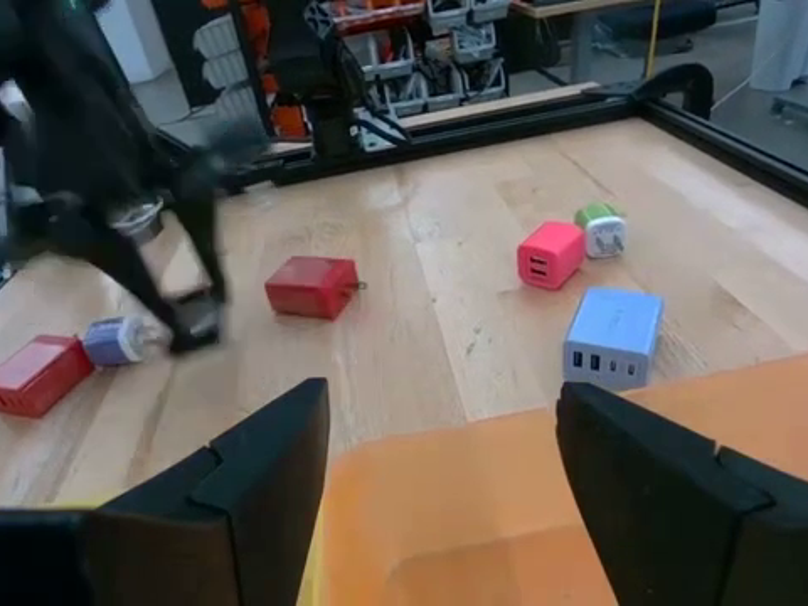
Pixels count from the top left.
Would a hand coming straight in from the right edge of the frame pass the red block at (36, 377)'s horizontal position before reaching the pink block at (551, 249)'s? no
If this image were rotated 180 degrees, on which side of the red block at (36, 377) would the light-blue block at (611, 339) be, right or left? left
